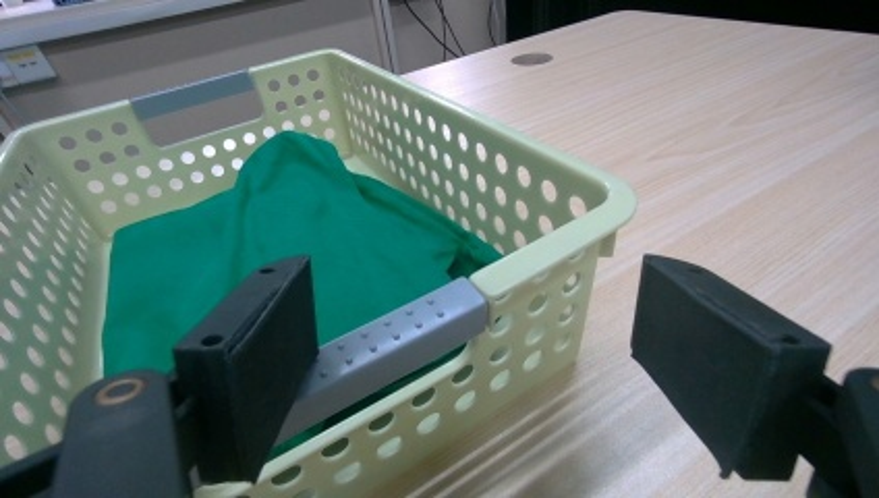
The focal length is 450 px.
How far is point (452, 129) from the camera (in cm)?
21.7
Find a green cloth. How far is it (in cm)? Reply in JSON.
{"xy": [301, 208], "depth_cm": 27.2}
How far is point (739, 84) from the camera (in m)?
0.403
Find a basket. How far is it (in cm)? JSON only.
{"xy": [90, 177], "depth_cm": 29.5}
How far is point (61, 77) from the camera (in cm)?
125.7
